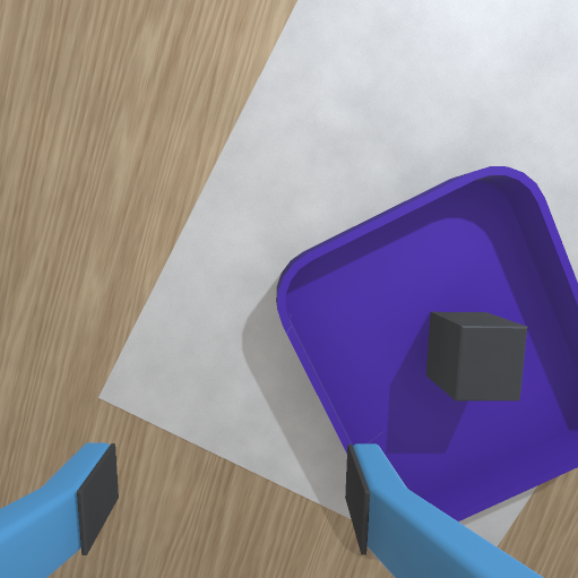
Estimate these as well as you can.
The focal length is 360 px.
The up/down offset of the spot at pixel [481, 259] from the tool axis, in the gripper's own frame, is 49 millimeters up.
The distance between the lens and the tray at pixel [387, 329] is 246 millimeters.
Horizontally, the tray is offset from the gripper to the right.
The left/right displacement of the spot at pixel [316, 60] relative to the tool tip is 41 millimeters right.
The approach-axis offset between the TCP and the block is 100 millimeters.
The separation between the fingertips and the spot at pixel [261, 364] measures 144 millimeters.
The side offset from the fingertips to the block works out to 129 millimeters right.
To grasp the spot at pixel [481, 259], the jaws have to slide right.
